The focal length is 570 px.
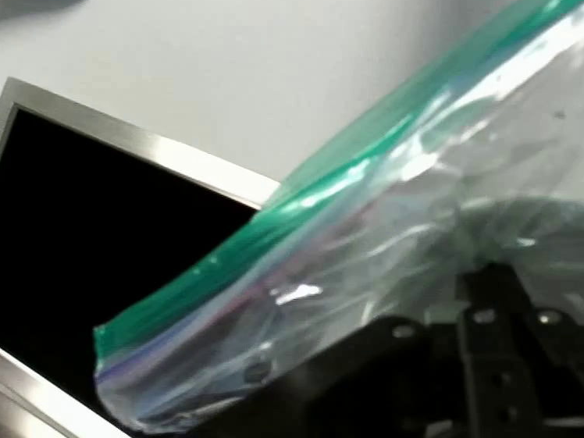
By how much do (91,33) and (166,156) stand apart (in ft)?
0.359

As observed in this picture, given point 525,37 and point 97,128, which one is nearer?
point 525,37

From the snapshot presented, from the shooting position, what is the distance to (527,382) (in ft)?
0.300

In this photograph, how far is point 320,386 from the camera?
0.101m

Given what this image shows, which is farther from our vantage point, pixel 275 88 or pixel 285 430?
pixel 275 88

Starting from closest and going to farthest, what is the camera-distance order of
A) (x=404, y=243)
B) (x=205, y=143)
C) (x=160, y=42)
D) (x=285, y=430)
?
(x=285, y=430) < (x=404, y=243) < (x=205, y=143) < (x=160, y=42)

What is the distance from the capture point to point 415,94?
0.876ft

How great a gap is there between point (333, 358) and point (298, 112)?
0.225 metres

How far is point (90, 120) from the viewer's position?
390 mm

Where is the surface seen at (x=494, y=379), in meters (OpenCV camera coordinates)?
(0.034, 0.027, 0.093)

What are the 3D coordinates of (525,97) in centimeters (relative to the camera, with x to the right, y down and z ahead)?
(10.1, -5.3, 23.7)

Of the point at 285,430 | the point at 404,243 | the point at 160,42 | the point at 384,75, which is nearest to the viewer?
the point at 285,430

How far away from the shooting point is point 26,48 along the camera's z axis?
43.0 cm

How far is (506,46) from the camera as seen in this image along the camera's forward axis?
0.815 feet

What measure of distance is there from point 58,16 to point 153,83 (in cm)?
10.1

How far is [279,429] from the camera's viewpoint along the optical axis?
0.302 ft

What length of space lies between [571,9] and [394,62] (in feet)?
0.290

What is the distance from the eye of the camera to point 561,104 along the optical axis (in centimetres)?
23.8

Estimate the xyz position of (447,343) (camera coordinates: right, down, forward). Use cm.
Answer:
(3.4, 2.7, 12.1)

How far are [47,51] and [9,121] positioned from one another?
5.5 cm

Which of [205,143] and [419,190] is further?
[205,143]

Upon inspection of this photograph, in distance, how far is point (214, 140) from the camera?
13.52 inches

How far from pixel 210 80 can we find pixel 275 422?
28.3 centimetres
